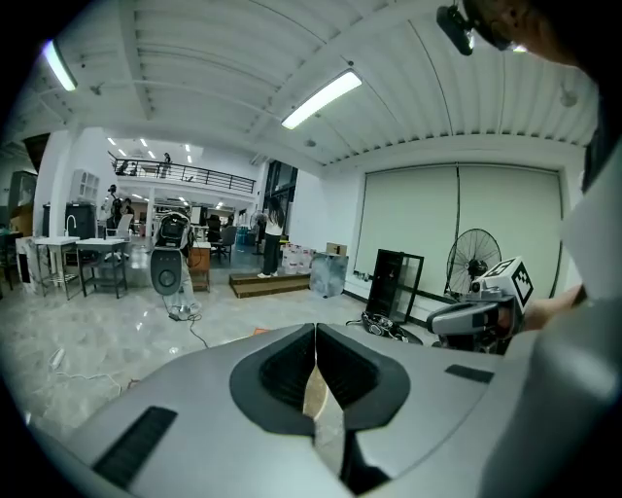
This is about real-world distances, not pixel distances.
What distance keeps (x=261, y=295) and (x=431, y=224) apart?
3038mm

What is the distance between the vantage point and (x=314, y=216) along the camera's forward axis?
387.1cm

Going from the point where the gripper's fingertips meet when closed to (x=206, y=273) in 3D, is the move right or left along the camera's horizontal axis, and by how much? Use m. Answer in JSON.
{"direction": "left", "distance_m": 1.815}

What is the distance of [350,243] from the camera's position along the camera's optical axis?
2980mm

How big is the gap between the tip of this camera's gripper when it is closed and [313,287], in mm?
2918

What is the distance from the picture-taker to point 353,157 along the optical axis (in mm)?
2776

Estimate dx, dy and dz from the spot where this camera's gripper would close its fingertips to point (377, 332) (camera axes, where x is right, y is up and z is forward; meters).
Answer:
(0.768, -0.932, 1.446)

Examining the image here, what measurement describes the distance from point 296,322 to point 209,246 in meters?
1.782

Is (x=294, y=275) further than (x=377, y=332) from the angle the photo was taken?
Yes

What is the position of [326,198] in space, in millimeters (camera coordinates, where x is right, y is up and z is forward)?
(326, 1291, 3557)

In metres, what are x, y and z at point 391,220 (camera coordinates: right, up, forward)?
(1.433, 0.553, 2.489)

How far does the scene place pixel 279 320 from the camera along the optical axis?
176.7 centimetres

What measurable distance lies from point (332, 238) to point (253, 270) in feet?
6.200

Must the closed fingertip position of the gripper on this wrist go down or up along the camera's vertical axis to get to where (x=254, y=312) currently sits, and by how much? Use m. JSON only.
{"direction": "down", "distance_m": 0.797}

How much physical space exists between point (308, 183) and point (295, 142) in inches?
62.96

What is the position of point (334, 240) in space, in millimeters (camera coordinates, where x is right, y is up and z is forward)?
(494, 219, 3304)

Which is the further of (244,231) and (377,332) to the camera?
(244,231)

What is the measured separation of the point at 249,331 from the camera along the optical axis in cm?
144.9

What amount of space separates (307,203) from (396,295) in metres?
3.264

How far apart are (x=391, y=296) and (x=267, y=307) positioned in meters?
1.792

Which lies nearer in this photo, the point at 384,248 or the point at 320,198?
the point at 384,248

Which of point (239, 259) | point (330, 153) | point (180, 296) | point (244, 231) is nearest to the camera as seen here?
point (180, 296)

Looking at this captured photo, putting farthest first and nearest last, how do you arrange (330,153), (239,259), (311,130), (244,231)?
1. (244,231)
2. (239,259)
3. (330,153)
4. (311,130)

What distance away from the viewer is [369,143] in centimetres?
222.2

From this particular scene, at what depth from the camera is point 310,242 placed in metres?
3.973

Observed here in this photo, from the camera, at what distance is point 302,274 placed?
333.8cm

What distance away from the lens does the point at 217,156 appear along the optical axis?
5.518m
